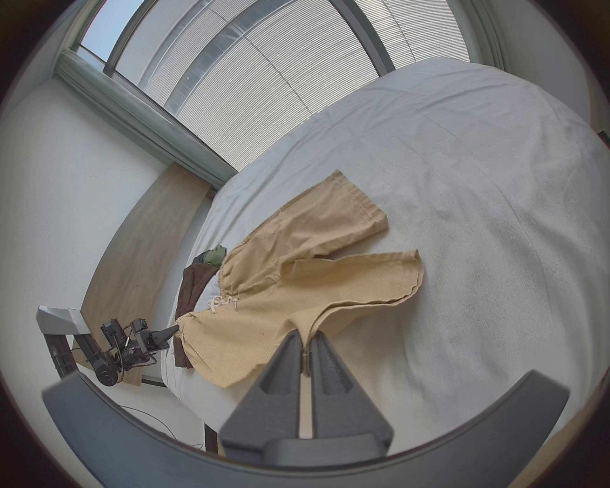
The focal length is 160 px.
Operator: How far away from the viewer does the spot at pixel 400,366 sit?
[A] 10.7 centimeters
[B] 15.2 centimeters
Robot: B
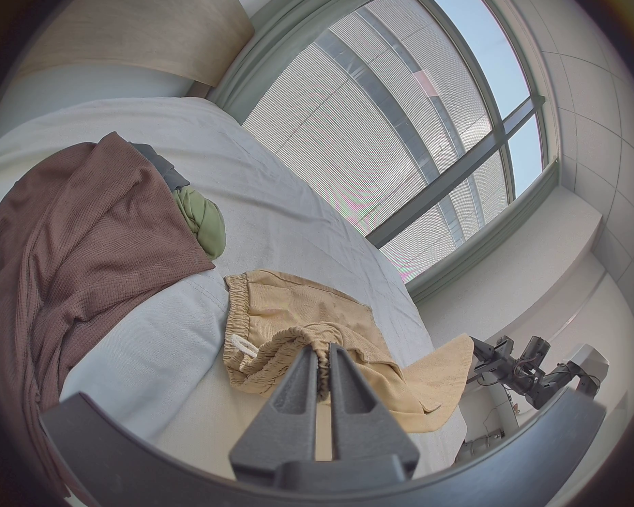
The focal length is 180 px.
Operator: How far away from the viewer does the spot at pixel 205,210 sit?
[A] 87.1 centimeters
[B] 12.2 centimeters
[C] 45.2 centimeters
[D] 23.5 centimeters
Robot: D
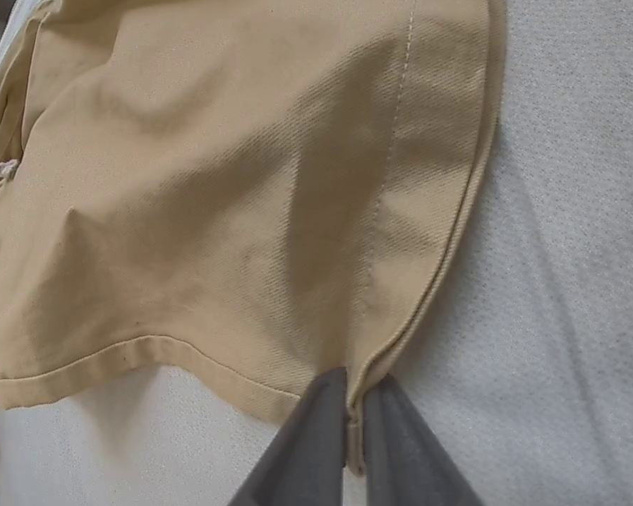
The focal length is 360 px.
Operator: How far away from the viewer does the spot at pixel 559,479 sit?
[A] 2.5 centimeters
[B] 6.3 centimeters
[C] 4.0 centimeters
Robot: B
